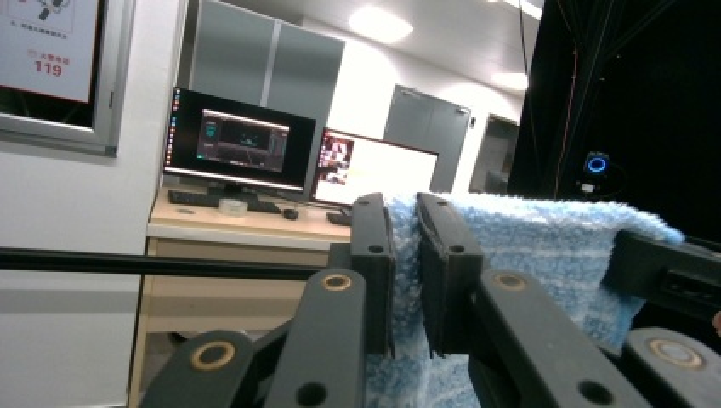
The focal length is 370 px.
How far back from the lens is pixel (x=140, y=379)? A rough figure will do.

1.3 metres.

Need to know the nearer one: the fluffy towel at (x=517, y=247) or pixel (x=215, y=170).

The fluffy towel at (x=517, y=247).

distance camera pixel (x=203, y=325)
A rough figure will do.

1.3 metres.

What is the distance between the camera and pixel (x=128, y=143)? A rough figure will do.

1.1 metres.

